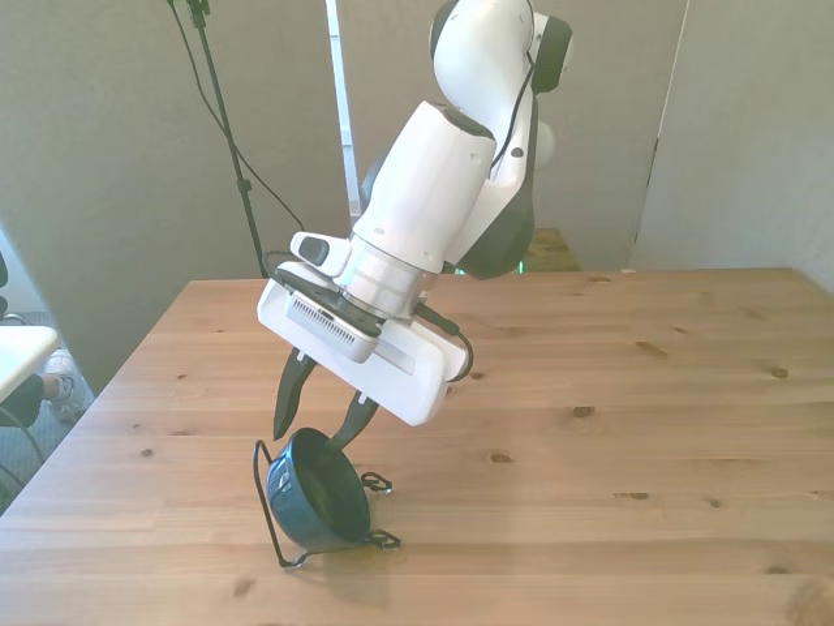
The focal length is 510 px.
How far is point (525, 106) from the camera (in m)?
0.58
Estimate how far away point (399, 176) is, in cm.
40.4
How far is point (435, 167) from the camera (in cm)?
39.6
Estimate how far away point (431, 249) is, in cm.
42.2
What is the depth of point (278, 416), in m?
0.50
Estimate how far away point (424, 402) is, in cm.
42.9
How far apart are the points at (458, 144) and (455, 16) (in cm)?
28.6
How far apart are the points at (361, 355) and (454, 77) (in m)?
0.36
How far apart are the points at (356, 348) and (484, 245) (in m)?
0.16
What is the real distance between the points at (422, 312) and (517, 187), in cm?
18.8
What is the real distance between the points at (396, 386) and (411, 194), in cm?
16.1
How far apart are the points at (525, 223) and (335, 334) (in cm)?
21.3
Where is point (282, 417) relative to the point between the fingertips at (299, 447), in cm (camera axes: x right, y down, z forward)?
-1.7, -2.9, 0.2
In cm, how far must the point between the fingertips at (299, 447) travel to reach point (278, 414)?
3.9
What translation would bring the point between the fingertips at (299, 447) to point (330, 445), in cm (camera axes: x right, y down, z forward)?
3.5, -0.9, -2.6
